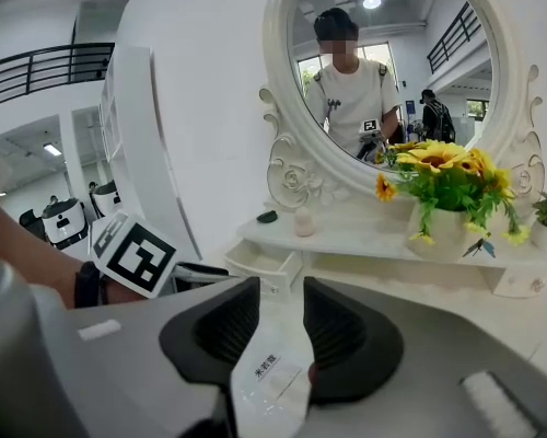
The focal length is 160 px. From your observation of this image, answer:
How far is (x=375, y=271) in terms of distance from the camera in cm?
31.4

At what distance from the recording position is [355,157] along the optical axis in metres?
0.294

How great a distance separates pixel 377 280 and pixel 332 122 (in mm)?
339

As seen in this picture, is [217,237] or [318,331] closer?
[318,331]

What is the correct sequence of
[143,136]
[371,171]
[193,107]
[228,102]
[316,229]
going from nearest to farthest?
[371,171] < [316,229] < [228,102] < [193,107] < [143,136]

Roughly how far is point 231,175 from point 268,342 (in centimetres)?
57.7

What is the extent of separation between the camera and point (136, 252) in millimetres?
134

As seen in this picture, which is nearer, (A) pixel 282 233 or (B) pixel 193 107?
(A) pixel 282 233

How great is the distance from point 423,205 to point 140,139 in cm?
126.0

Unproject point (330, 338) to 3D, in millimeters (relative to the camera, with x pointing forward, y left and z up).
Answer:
(79, -30, -66)

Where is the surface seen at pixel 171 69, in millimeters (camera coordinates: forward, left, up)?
(588, 566, 775)

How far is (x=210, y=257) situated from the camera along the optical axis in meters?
0.467

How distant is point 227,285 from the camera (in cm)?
9.8

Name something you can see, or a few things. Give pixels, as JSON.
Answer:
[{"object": "vase", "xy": [444, 243]}, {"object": "white packet", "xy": [272, 370]}]

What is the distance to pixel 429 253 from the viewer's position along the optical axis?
7.19 inches

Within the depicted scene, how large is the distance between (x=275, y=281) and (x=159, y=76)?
1268mm

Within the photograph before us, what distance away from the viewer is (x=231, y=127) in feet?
1.751

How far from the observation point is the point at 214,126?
58.0cm
